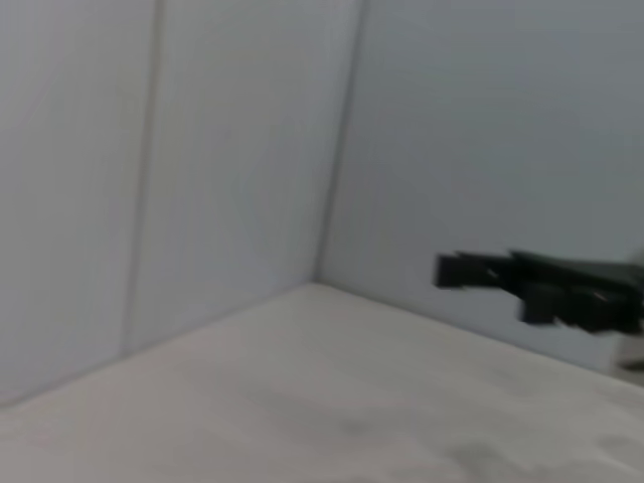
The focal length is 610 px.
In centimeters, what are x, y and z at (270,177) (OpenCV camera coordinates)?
(-4.9, -7.3, 66.8)

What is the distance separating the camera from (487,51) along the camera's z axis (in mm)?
694

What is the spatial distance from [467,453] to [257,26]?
419mm

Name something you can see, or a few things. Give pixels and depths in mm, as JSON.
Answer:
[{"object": "pale wall", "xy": [232, 151], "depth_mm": 589}]

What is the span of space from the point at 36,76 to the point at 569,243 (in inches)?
22.44

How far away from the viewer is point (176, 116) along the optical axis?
501 mm

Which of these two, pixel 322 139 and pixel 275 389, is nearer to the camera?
pixel 275 389

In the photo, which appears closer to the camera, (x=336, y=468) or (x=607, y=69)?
(x=336, y=468)

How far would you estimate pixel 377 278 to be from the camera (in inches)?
31.58

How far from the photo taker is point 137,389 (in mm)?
487

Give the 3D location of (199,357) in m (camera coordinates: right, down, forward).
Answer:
(-0.106, 0.104, 0.562)

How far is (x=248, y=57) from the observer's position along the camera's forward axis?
0.571m

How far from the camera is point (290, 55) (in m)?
0.639

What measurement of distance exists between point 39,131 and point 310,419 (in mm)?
295

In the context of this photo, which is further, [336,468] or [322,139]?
[322,139]

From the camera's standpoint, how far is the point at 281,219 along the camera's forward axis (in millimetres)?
716

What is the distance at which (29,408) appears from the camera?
1.420ft

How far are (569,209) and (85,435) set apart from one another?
54.7 centimetres
